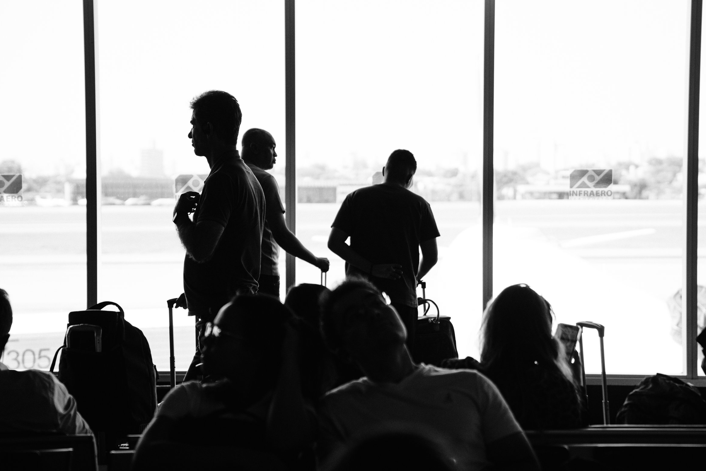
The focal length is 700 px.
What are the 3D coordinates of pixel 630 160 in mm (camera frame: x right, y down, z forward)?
(1877, -508, 4712)

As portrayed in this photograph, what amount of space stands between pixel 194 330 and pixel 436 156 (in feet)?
7.39

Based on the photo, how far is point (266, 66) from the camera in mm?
4768

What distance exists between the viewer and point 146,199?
4884mm

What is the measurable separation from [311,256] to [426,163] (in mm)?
1541

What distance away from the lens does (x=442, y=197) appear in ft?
15.8

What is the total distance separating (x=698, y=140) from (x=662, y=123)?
26 cm

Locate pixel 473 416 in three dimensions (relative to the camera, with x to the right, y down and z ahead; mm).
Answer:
(276, 416, 1600)

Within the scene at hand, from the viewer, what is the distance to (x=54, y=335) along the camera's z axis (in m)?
4.87

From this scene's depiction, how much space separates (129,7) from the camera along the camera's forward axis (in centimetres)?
479

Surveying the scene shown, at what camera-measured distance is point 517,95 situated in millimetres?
4718

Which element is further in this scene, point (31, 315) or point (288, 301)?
point (31, 315)

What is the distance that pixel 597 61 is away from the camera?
4674mm

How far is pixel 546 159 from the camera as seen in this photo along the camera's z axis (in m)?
4.75

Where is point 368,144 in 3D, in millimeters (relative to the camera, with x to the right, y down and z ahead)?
(107, -626, 4825)

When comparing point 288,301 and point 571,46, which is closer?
point 288,301

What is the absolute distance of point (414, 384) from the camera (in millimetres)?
1666

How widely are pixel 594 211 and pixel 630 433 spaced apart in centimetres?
336

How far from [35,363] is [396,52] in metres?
3.29

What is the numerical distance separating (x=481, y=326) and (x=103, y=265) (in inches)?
135
